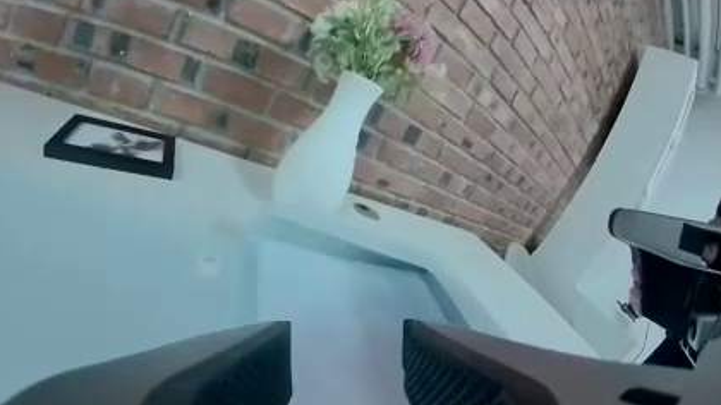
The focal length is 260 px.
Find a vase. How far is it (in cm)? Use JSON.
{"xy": [313, 177], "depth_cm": 32.7}
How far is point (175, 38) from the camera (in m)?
0.320
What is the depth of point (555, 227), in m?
1.052
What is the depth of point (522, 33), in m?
0.539
